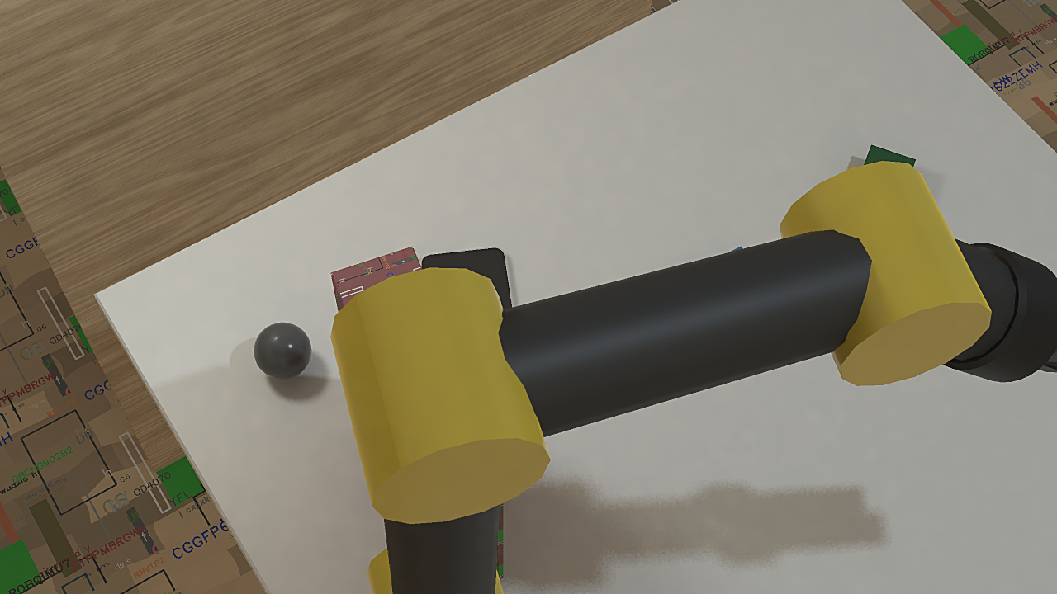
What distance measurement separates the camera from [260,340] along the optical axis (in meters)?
1.142

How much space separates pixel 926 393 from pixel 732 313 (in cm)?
54.7

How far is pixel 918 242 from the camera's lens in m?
0.712

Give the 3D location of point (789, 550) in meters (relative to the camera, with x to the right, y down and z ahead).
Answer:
(0.196, 0.191, 1.103)

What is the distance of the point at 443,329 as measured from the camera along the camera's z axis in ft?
2.046

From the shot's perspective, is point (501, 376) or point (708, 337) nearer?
point (501, 376)

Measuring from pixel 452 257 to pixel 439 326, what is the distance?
59.8cm

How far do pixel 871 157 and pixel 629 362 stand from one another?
67.2cm

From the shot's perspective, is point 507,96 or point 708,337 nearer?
point 708,337

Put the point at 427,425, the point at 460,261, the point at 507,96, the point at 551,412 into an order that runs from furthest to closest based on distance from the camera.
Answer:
the point at 507,96
the point at 460,261
the point at 551,412
the point at 427,425

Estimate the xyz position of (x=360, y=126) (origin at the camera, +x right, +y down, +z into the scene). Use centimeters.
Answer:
(-19.4, -19.7, 169.3)

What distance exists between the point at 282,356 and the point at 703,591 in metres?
0.367

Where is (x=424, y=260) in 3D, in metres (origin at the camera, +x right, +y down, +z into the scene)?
(-0.087, -0.031, 1.218)

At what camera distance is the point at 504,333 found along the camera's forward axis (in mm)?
641

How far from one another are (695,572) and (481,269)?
30.7cm

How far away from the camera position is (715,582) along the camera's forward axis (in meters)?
1.089

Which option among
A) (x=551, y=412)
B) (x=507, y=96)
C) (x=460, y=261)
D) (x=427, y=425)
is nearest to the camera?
(x=427, y=425)

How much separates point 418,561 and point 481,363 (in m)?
0.170

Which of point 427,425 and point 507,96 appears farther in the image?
point 507,96

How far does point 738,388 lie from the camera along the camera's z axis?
1.171 m

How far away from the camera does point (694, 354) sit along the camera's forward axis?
26.40 inches

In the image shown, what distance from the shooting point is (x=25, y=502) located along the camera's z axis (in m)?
2.011

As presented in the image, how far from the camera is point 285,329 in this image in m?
1.143
